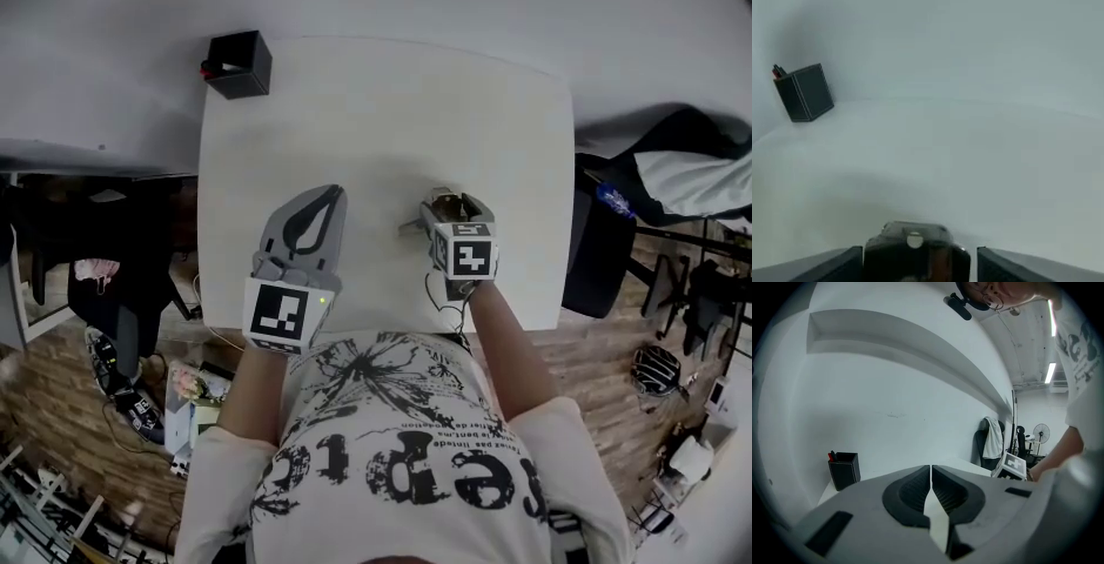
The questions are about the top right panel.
> How far do you reckon the pen holder at 807,92 is from pixel 1048,77? Round it. Answer in a sentence.
The distance of the pen holder at 807,92 from pixel 1048,77 is about 20 in.
> I need to know which is nearer the camera, pixel 999,222 or the pen holder at 807,92. Answer in a sentence.
Of pixel 999,222 and the pen holder at 807,92, the shallower in depth is pixel 999,222.
> farther from camera: pixel 973,26 or pixel 1008,220? Answer in a sentence.
Comparing pixel 1008,220 and pixel 973,26, the more distant object is pixel 973,26.
> What is the distance between the camera and pixel 1035,193? Round it. Answer in a sentence.
In this image, the depth of pixel 1035,193 is roughly 7 in.
> Say the depth of pixel 856,232. Round it. Answer in a sentence.
Pixel 856,232 appears at a camera distance of 5 in.
> Straight-line distance, pixel 947,43 to pixel 999,222? Round it. Answer in a sentence.
From pixel 947,43 to pixel 999,222 it is 13 in.
> What distance is pixel 947,43 from the camera at? Round it. Answer in a sentence.
The depth at pixel 947,43 is 13 in.
